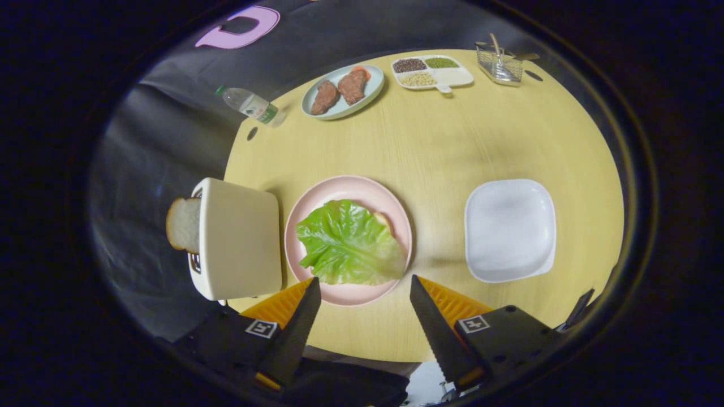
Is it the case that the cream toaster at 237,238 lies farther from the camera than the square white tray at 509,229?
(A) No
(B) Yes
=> B
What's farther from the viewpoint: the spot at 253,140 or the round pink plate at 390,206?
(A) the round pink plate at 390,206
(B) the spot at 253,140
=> B
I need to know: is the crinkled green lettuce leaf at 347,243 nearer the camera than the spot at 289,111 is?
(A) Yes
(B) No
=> A
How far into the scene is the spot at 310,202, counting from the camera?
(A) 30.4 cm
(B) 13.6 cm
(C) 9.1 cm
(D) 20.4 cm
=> A
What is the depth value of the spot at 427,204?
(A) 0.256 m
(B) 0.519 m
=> A
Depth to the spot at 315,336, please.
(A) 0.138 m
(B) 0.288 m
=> B
